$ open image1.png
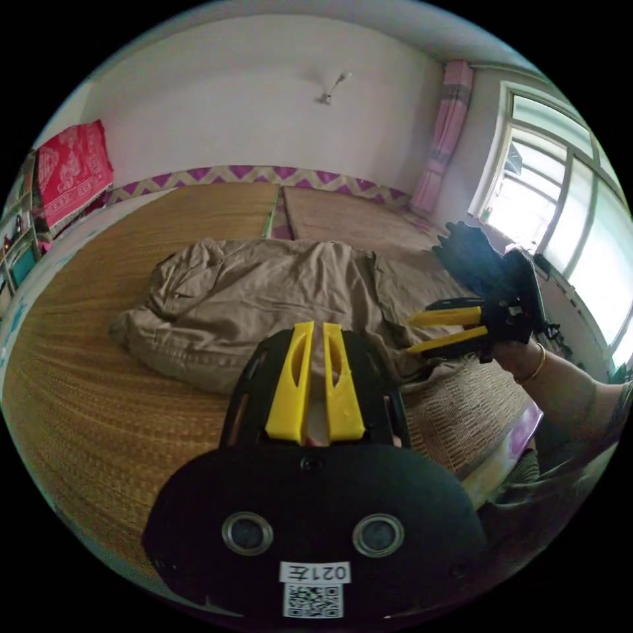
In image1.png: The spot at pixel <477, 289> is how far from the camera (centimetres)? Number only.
55.1
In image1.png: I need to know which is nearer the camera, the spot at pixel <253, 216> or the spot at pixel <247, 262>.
spot at pixel <247, 262>
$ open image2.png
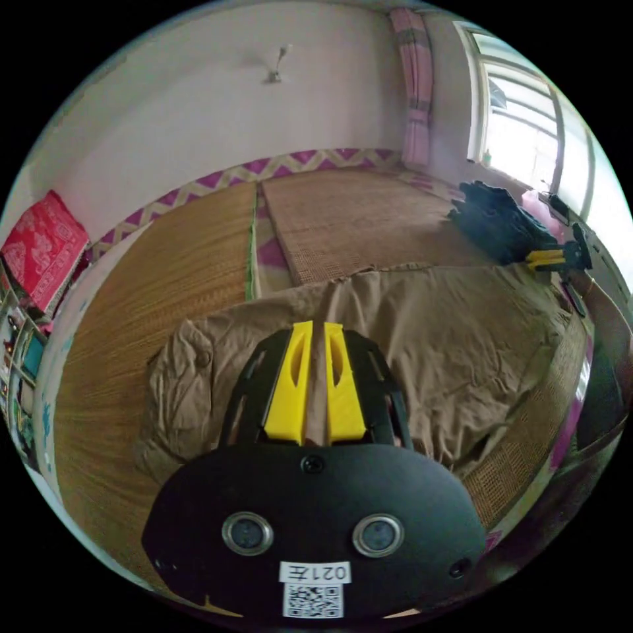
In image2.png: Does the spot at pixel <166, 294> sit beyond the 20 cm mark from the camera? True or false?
true
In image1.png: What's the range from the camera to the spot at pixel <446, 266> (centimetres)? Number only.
63.2
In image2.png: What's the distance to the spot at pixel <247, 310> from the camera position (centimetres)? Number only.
29.8
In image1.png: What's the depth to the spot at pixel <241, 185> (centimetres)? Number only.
112.6
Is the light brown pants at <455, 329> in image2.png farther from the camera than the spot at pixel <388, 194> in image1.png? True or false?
false
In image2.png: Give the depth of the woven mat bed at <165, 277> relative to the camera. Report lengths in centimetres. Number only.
45.0
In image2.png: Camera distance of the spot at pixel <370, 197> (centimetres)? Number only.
74.8
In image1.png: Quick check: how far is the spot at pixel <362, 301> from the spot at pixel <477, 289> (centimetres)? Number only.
58.4
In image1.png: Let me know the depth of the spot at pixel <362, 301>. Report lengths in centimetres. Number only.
32.6
